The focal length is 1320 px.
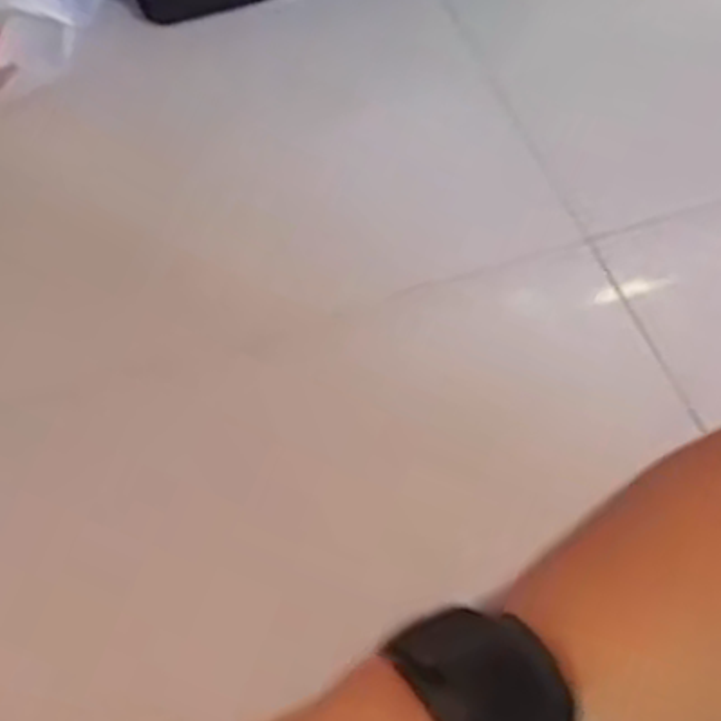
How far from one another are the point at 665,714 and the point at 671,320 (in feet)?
2.448

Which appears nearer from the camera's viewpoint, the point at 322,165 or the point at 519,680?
the point at 519,680

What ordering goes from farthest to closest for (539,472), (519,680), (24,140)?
1. (24,140)
2. (539,472)
3. (519,680)

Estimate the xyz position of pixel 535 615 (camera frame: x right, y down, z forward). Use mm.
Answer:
(50, 73, 382)

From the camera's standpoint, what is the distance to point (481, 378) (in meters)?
1.065

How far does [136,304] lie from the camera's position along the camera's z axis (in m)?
1.092

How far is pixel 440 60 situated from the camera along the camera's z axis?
1.245 meters

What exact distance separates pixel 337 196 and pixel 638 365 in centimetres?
28.4

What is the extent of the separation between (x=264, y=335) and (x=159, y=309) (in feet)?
0.303

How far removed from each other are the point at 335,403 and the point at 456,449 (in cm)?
10.3

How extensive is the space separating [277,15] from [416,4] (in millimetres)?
142

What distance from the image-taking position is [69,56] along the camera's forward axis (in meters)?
1.161

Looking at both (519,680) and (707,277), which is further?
(707,277)

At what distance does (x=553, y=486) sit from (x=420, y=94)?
38.7 centimetres

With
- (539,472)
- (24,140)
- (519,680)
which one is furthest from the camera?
(24,140)

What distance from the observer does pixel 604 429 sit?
103.8 centimetres

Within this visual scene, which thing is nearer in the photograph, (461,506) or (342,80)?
(461,506)

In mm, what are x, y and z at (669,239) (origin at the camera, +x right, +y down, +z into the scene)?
(260, -102, 1118)

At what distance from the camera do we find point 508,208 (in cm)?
112.3

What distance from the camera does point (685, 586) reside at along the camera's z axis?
381 mm

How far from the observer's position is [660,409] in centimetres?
104.4

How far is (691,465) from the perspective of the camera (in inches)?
15.70

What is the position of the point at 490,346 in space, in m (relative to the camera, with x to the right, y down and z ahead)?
(0.106, -0.012, 1.079)
